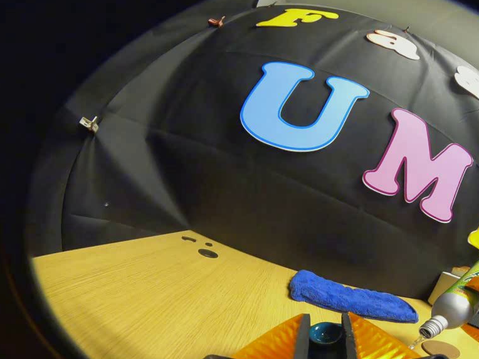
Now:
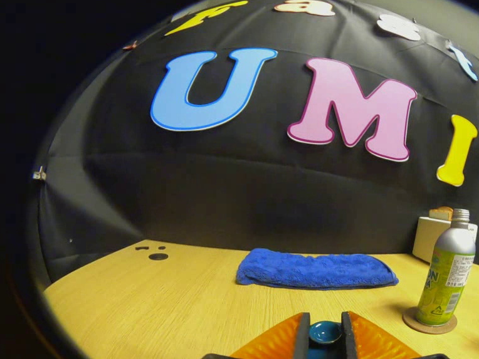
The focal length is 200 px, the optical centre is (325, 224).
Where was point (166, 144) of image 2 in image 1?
[248, 151]
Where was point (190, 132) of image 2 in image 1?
[275, 148]
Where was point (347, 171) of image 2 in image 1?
[399, 222]
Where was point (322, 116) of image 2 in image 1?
[394, 170]
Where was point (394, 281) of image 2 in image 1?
[416, 320]
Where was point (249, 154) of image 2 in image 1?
[324, 186]
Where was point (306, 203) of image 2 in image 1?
[358, 241]
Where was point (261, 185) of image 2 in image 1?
[326, 216]
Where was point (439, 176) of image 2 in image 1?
[470, 239]
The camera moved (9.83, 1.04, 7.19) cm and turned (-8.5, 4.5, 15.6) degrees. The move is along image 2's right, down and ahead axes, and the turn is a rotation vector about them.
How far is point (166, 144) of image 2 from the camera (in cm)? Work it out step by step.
Match in image 1: (248, 151)
Lens distortion: too large to triangulate
Estimated depth ≈ 34.8 cm
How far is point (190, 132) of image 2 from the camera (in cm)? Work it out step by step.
Match in image 1: (275, 148)
Lens distortion: too large to triangulate
Estimated depth ≈ 35.9 cm
